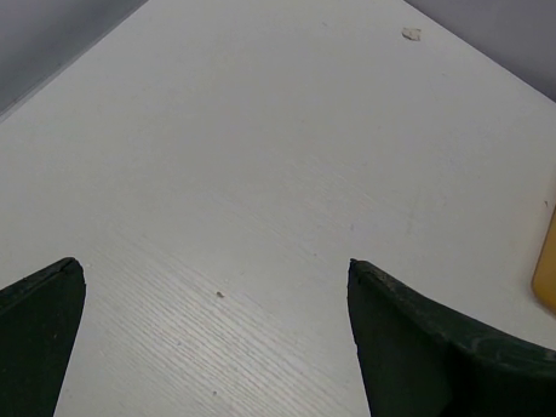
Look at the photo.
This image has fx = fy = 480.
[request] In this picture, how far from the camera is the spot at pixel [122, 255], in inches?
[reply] Its depth is about 15.5 in.
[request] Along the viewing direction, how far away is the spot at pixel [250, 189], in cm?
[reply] Around 45.9 cm.
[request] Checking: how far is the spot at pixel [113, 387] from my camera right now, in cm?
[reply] Depth: 34.8 cm.
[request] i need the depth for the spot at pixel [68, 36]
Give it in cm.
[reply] Looks like 48.2 cm.
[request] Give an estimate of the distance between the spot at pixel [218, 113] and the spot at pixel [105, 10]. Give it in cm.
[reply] Just about 18.4 cm.
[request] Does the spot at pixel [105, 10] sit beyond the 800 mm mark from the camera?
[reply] no
